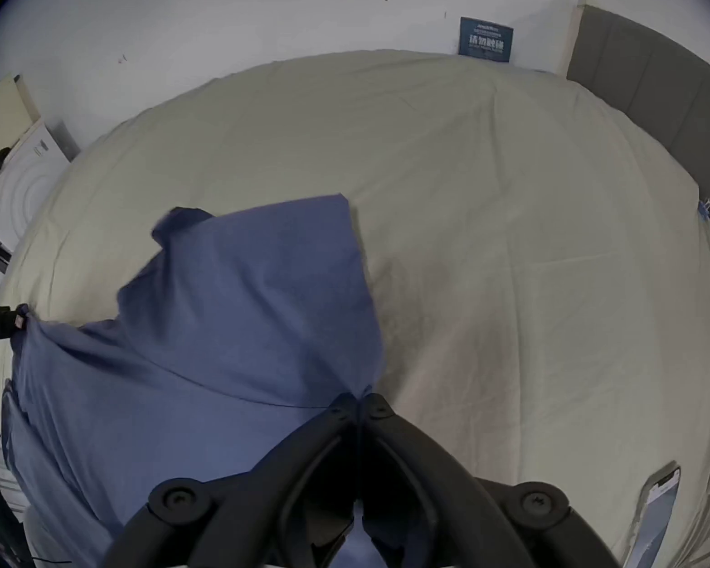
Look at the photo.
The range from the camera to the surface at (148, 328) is 17 cm.
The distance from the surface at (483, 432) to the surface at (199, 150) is 43 cm.
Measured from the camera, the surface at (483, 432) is 12 cm away.
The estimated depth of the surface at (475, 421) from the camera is 12 cm.
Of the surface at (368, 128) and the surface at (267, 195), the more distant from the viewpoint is the surface at (368, 128).
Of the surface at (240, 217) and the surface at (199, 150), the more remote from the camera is the surface at (199, 150).
